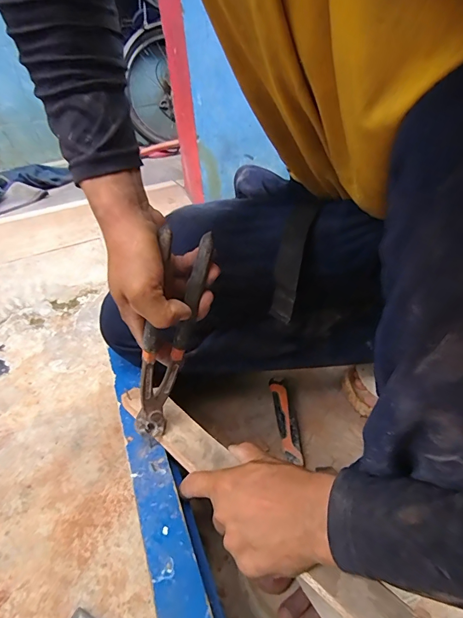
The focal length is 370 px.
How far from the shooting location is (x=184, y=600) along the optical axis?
293 millimetres

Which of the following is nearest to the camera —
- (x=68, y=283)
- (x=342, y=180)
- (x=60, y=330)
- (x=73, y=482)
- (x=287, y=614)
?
(x=342, y=180)

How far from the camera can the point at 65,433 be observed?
61.9 centimetres

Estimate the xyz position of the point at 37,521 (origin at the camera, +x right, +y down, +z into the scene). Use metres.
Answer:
(-0.264, 0.290, 0.502)

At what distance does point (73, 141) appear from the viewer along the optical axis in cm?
29.8

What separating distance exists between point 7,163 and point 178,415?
1.608 meters

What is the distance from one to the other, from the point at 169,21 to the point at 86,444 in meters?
0.914

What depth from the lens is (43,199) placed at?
1095 millimetres

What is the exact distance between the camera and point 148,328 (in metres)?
0.347

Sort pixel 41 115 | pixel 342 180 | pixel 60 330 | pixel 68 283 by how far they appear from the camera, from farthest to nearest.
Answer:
1. pixel 41 115
2. pixel 68 283
3. pixel 60 330
4. pixel 342 180

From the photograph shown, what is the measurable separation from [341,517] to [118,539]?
0.346m

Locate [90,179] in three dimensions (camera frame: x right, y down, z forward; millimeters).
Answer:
(-116, -107, 304)

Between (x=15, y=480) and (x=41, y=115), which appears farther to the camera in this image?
(x=41, y=115)

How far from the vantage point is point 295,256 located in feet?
1.290

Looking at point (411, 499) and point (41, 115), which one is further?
point (41, 115)

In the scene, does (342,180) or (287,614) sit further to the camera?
(287,614)

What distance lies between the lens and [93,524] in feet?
1.618

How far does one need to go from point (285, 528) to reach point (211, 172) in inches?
33.99

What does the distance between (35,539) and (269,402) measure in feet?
1.270

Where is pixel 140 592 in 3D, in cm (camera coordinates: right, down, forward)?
(-10.6, 32.7, 42.5)

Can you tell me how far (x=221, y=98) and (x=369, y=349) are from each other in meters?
0.722

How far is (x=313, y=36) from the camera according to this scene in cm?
19.1

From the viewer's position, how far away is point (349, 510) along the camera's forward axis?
25.2 centimetres
